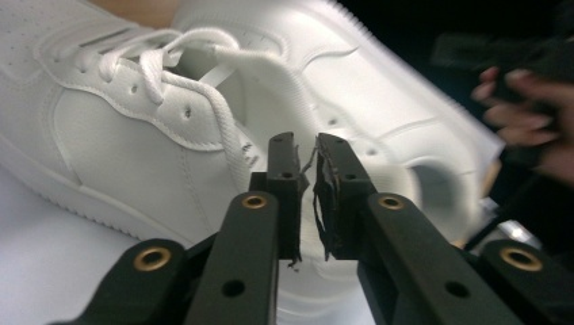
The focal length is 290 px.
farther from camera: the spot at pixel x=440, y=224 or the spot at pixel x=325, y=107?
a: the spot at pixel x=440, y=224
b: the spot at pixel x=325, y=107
a
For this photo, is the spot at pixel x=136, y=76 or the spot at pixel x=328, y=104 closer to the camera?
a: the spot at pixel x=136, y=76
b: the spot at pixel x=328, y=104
a
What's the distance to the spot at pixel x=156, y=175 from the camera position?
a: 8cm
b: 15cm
b
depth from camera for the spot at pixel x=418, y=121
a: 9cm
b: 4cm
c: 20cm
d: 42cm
c
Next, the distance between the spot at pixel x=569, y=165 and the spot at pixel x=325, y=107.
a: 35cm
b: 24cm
b
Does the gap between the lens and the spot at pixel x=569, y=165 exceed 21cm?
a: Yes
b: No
a
